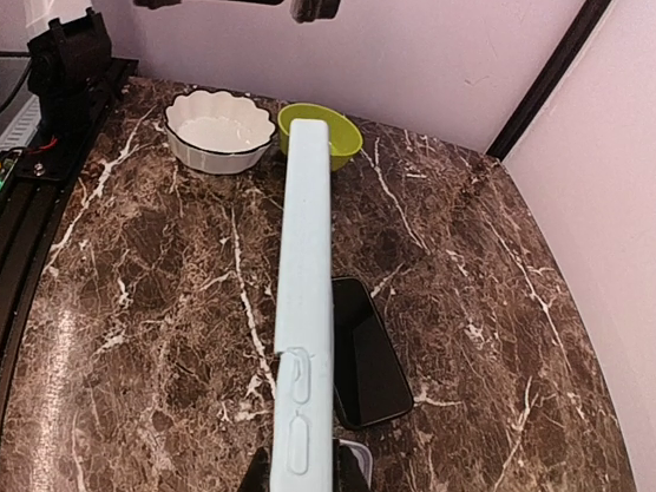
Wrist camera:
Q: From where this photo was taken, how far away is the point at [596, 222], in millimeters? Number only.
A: 567
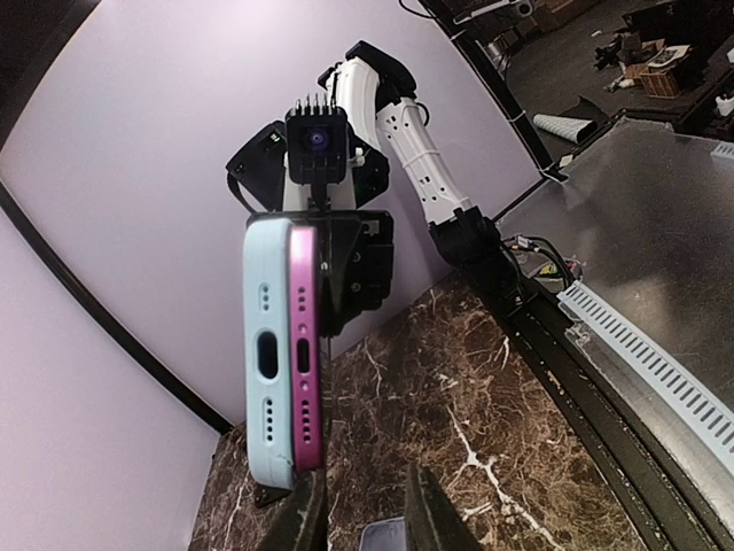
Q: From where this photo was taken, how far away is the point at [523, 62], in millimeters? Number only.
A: 4925
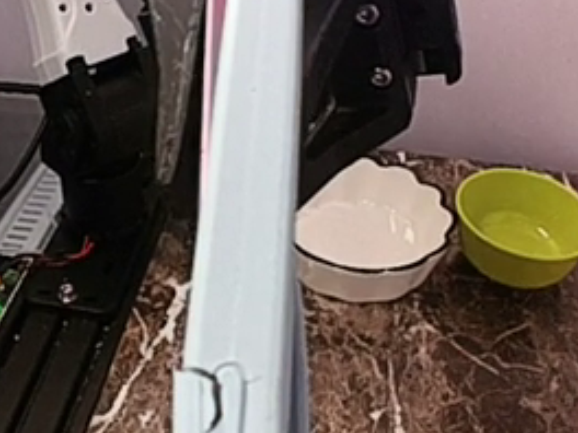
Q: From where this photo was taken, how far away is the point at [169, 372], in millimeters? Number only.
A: 471
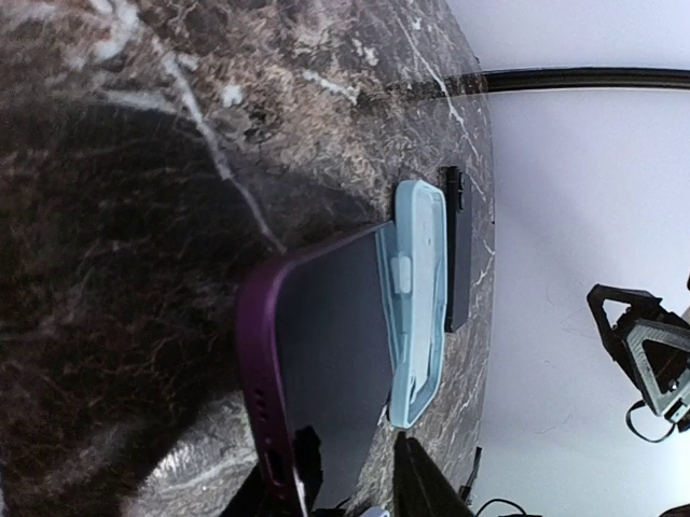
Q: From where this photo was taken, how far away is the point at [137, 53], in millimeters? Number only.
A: 73
